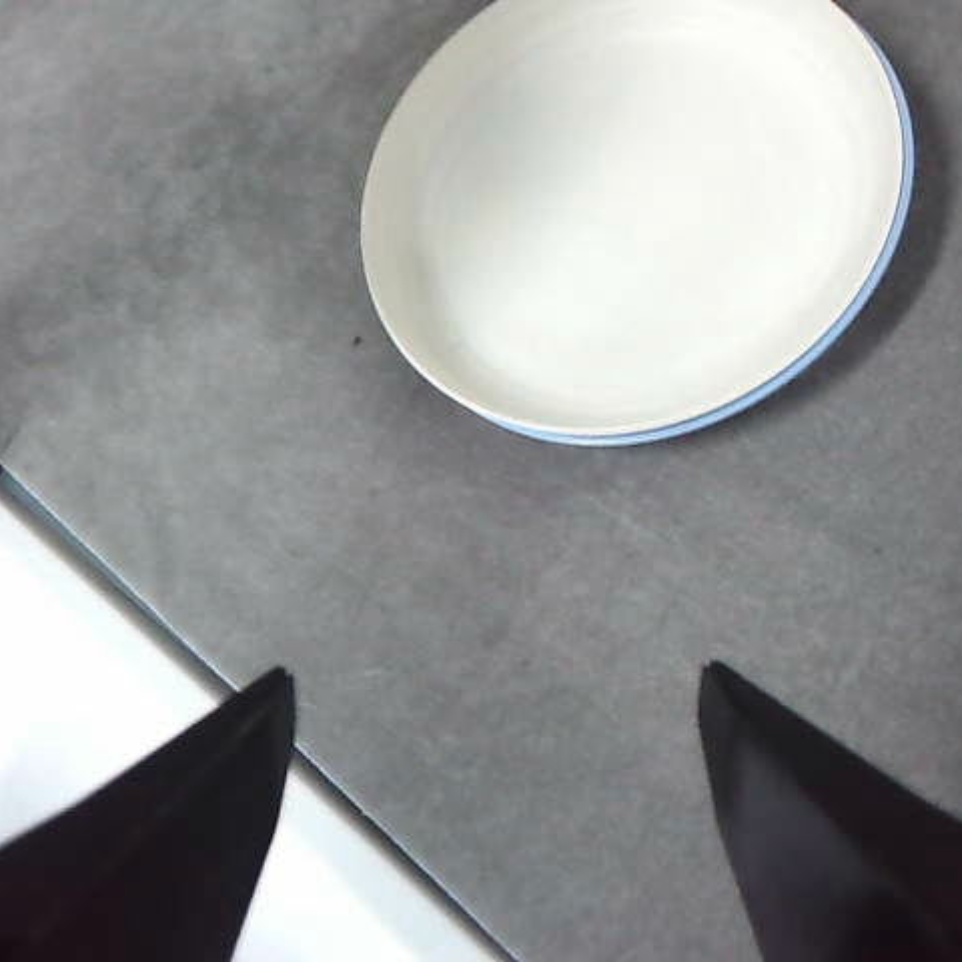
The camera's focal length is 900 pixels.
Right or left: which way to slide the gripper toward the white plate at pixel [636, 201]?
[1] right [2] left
1
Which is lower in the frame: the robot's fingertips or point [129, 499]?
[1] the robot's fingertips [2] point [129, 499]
1
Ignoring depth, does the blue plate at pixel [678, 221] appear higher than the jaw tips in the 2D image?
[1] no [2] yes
2
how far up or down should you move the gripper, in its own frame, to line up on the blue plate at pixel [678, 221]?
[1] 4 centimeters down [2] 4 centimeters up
2
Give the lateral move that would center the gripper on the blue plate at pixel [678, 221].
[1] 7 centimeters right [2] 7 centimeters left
1
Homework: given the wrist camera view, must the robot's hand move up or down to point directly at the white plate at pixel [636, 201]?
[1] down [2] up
2
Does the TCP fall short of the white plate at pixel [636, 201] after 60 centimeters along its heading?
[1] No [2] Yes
1
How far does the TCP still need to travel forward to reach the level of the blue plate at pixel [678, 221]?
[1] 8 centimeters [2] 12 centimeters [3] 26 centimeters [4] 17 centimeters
3
